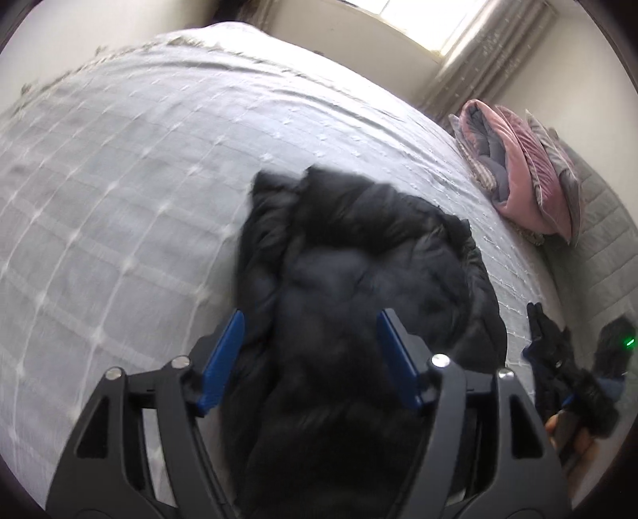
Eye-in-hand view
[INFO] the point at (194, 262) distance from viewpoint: 0.20 meters
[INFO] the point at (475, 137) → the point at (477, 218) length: 0.73 meters
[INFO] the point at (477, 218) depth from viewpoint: 0.56 meters
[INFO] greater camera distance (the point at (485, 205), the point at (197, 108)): the point at (485, 205)
